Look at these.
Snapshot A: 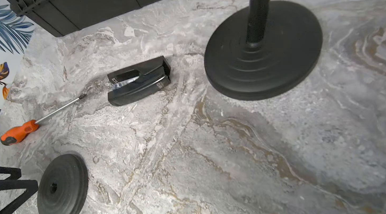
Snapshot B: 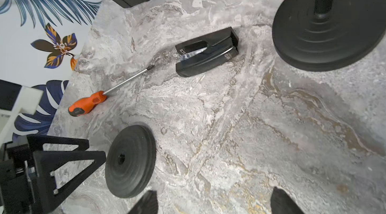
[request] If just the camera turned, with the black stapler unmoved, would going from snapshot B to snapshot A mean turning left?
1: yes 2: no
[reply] 2
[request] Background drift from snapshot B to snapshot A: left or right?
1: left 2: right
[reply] 1
